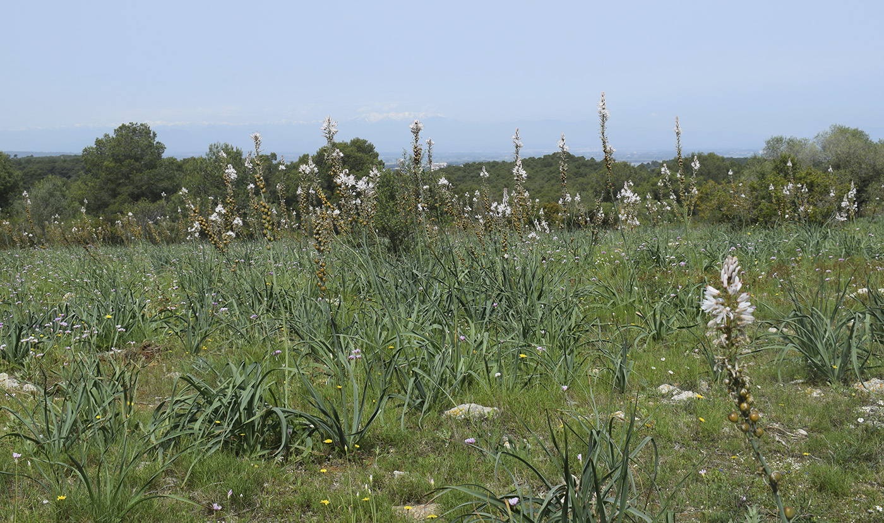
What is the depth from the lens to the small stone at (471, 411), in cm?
363.5
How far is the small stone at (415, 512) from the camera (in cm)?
275.0
